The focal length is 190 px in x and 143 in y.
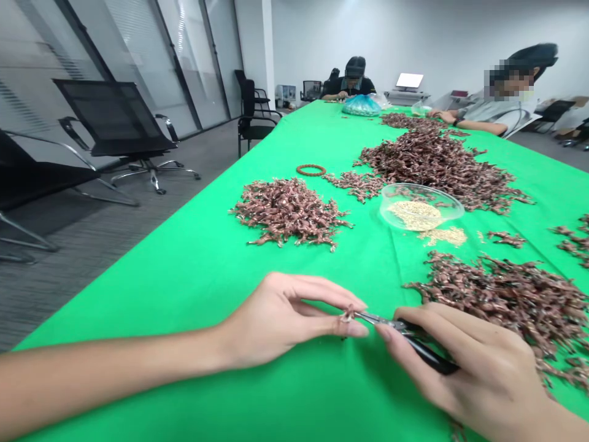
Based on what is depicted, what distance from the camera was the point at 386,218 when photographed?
37.4cm

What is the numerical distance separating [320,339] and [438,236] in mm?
301

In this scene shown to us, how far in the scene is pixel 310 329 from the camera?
0.158 metres

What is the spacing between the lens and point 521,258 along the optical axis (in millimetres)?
299

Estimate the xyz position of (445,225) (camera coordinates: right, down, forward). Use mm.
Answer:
(302, 11, 368)

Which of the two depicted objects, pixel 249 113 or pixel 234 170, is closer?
pixel 234 170

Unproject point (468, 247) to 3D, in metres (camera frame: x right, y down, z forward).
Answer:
(0.304, 0.062, 0.318)

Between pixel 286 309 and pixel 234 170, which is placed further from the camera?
pixel 234 170

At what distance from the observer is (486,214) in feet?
1.305

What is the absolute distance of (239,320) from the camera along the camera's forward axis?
0.532 feet

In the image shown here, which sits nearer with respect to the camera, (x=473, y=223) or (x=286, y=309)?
(x=286, y=309)

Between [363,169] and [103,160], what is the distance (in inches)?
69.79

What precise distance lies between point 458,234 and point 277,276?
36.3cm

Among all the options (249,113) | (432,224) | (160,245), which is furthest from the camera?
(249,113)

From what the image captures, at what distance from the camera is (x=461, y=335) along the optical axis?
131mm

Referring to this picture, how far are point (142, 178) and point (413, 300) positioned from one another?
2238mm

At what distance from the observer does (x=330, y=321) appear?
17.0 centimetres

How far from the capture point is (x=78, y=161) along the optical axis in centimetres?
121.4

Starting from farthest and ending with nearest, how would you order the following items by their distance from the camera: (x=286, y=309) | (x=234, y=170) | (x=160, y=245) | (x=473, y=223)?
(x=234, y=170), (x=473, y=223), (x=160, y=245), (x=286, y=309)

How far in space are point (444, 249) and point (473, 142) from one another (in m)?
1.076

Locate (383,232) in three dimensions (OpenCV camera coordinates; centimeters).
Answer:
(16.2, 2.7, 34.2)

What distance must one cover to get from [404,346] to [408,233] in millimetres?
254

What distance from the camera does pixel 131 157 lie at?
1573mm
